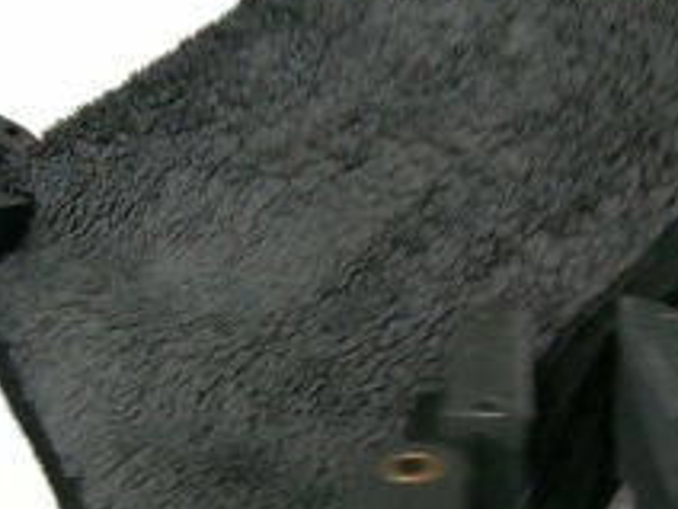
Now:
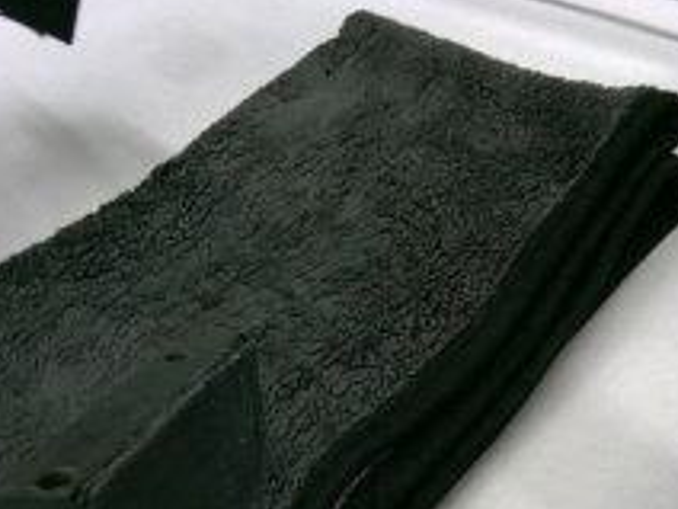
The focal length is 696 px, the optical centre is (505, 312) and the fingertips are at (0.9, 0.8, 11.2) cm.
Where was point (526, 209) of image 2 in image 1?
out of view
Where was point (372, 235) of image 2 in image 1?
[559, 67]
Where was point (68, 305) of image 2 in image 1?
[169, 167]
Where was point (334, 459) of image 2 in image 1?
[567, 350]
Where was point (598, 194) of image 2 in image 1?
out of view
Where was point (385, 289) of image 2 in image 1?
[593, 135]
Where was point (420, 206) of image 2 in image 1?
[617, 30]
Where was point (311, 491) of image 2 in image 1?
[547, 391]
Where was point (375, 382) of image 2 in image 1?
[601, 252]
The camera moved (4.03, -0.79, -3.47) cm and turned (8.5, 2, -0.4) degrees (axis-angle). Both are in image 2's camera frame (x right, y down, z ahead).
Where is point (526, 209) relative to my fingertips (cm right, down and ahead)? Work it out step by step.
In image 1: out of view, so can't triangulate
Depth by eye ≈ 17.7 cm
Right of the camera = (x - centre x) * depth / focal length = (526 - 505) * 17.7 / 696 = 0.5 cm
Down from the camera = (y - centre y) * depth / focal length = (209 - 312) * 17.7 / 696 = -2.6 cm
From the fingertips = (right, down, depth) - fingertips = (0.5, -2.6, 17.7) - (0.9, 0.8, 11.2) = (-0.4, -3.4, 6.5) cm
Between the fingers? no
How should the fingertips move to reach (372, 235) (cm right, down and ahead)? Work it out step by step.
In image 1: (559, 67)
Lens distortion: small
With the camera's turn undone = (559, 67) rotated by (-8.5, -2, 0.4) degrees = (534, 179)
Parallax in x = 534 - 372 = 162 px
Pixels from centre = 534 - 505 = 29 px
Depth = (focal length * move right - pixels from centre * move ahead) / parallax = (696 * 4.03 - 29 * (-3.47)) / 162 = (2804.88 - (-100.63)) / 162 = 2905.51 / 162 = 17.9 cm
Right of the camera = (x - centre x) * depth / focal length = (372 - 505) * 17.9 / 696 = -3.4 cm
Down from the camera = (y - centre y) * depth / focal length = (235 - 312) * 17.9 / 696 = -2.0 cm
From the fingertips = (right, down, depth) - fingertips = (-3.4, -2.0, 17.9) - (0.9, 0.8, 11.2) = (-4.3, -2.8, 6.7) cm
Between the fingers? no
